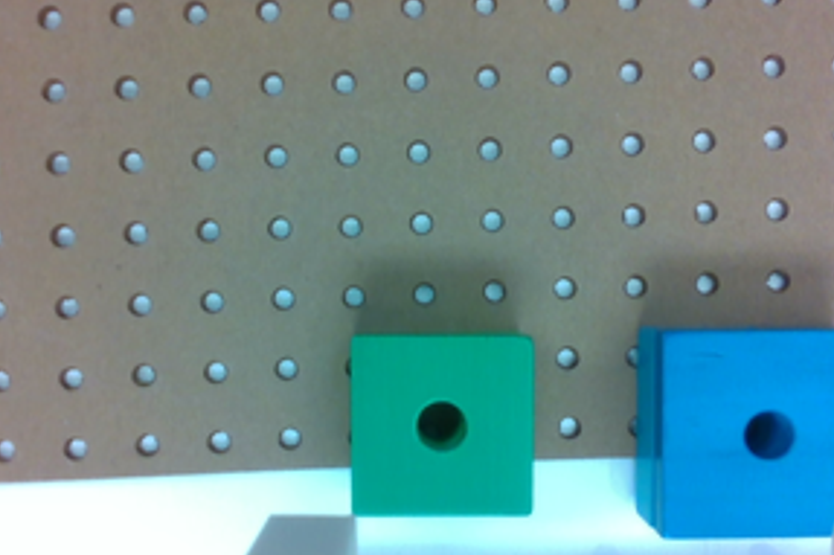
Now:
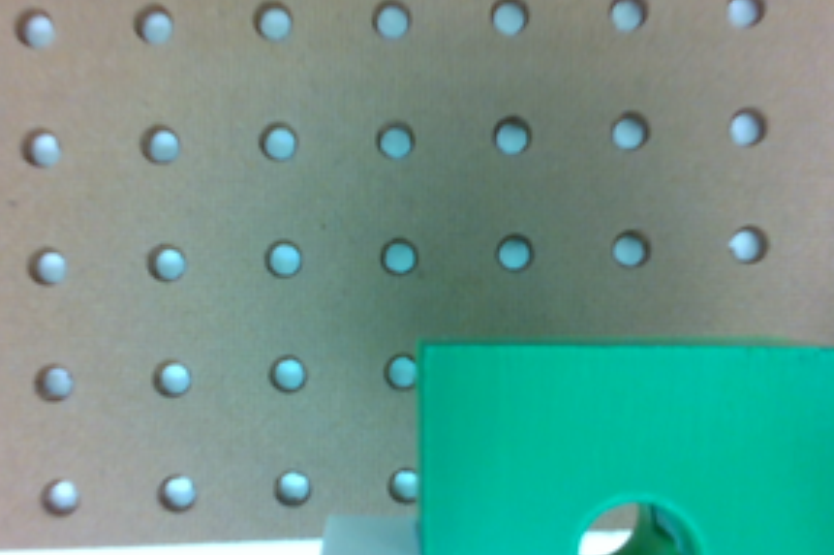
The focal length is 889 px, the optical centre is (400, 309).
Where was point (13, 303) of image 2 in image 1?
[118, 327]
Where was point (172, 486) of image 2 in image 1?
[216, 438]
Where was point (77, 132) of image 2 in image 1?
[157, 223]
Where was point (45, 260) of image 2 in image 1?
[138, 300]
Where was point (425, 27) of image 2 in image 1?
[368, 158]
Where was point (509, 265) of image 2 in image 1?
[421, 302]
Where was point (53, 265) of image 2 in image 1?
[143, 304]
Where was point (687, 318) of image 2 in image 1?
[529, 333]
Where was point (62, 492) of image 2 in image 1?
[148, 441]
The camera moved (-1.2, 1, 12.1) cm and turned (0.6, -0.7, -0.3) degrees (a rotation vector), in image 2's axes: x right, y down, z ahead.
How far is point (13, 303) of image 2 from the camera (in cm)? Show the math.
Match in image 1: (118, 327)
Lens distortion: small
With the camera's turn undone = (118, 327) rotated by (-0.6, 0.7, 0.3) degrees = (130, 335)
Disparity in x = 130 - 13 = 117 px
Pixels from centre = 130 - 400 = -270 px
Depth = (focal length * move right - pixels from centre * move ahead) / disparity = (889 * (-1.2) - (-270) * 12.1) / 117 = (-1066.8 - (-3267)) / 117 = 2200.2 / 117 = 18.8 cm
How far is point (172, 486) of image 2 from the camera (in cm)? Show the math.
Match in image 1: (216, 438)
Lens distortion: small
With the camera's turn undone = (216, 438) rotated by (-0.6, 0.7, 0.3) degrees = (226, 446)
Disparity in x = 226 - 172 = 54 px
Pixels from centre = 226 - 400 = -174 px
Depth = (focal length * move right - pixels from centre * move ahead) / disparity = (889 * (-1.2) - (-174) * 12.1) / 54 = (-1066.8 - (-2105.4)) / 54 = 1038.6 / 54 = 19.2 cm
